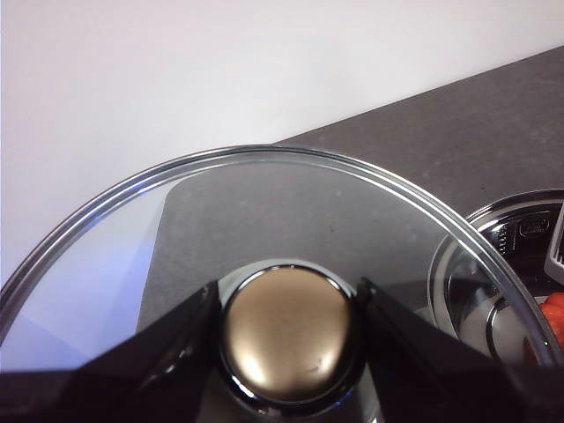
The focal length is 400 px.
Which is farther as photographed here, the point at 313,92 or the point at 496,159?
the point at 313,92

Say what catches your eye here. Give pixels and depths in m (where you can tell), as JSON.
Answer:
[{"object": "glass lid", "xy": [265, 203]}, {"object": "steamer", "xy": [516, 256], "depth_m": 0.441}]

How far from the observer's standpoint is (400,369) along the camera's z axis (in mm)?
95

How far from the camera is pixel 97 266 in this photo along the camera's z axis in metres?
0.208

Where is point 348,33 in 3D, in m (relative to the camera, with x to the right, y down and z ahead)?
(0.106, -0.315, 0.710)

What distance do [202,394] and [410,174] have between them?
0.632 meters

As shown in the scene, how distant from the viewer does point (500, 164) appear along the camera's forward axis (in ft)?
2.095

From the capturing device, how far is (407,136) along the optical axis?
29.95 inches

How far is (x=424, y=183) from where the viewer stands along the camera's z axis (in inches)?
26.18

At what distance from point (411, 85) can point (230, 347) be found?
783mm

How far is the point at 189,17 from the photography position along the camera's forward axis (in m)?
0.663

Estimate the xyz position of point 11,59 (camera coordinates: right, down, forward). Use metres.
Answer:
(-0.461, -0.254, 0.664)

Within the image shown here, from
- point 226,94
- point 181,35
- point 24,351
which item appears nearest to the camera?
point 24,351

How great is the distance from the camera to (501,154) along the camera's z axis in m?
0.651

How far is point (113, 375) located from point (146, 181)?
0.126m

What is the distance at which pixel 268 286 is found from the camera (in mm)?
114

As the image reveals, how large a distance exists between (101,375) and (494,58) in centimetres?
88.0

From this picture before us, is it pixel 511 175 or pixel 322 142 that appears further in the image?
pixel 322 142
